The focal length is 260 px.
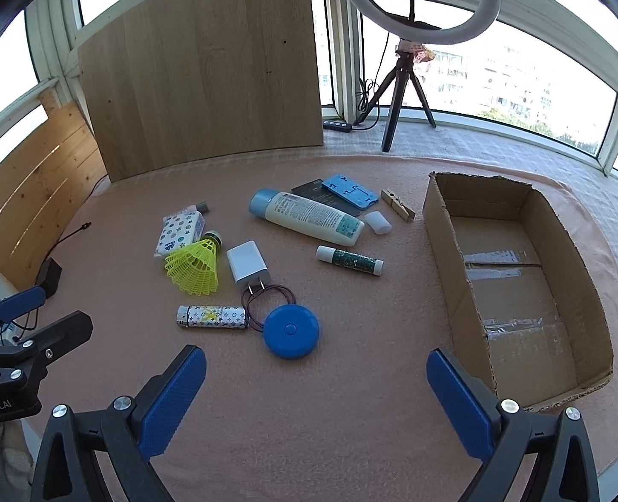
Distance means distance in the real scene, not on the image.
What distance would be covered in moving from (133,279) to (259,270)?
19.7 cm

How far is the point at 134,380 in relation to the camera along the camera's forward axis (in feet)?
0.691

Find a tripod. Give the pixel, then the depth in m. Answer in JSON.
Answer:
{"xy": [403, 79], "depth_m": 0.371}

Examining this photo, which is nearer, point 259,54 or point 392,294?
point 392,294

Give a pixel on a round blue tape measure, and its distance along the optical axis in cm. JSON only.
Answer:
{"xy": [291, 332], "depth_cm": 22.0}

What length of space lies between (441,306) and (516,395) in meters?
0.121

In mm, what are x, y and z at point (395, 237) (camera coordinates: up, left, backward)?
(16, -101, -296)

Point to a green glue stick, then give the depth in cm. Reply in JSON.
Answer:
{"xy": [349, 261], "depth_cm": 26.5}

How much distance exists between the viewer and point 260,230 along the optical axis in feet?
1.075

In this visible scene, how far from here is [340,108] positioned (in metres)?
0.513

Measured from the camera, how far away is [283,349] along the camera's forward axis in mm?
211

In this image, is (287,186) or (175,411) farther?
(287,186)

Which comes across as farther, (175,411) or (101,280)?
(101,280)

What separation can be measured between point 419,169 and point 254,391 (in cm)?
38.5

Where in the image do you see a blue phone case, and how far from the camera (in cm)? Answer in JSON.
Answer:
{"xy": [349, 190], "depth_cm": 34.9}

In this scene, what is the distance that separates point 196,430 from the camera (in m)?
0.178

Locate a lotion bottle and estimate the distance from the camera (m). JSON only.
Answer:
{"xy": [305, 215], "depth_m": 0.298}

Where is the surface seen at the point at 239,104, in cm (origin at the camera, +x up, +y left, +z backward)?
(27.1, 12.8, -42.0)

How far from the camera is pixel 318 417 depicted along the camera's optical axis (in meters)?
0.181

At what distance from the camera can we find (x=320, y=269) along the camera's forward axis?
0.278 meters

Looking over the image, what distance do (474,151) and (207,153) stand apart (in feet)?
1.778

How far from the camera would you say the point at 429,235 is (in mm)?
282

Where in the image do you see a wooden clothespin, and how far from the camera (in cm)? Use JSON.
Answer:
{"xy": [398, 204], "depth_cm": 31.5}
